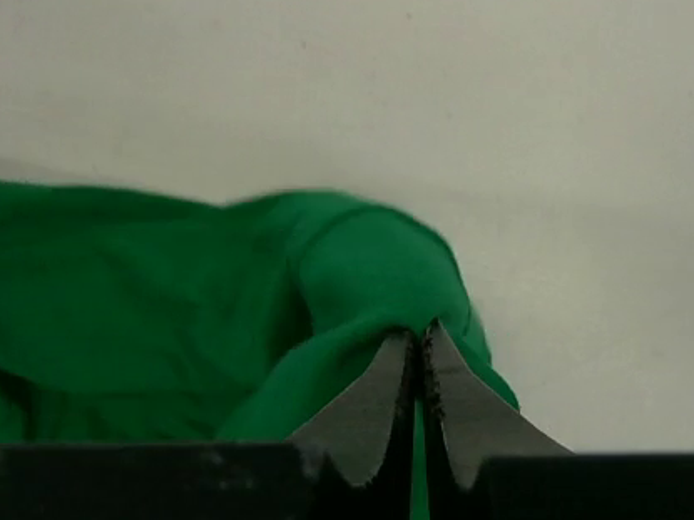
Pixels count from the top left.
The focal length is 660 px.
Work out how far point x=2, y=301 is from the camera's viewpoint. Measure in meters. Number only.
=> 0.395
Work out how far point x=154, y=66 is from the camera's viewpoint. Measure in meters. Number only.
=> 0.437
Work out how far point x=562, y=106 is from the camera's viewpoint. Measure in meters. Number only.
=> 0.429
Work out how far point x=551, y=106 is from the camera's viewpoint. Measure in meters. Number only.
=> 0.429
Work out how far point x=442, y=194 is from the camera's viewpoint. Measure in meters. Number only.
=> 0.424
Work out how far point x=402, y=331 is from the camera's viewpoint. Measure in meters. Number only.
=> 0.138
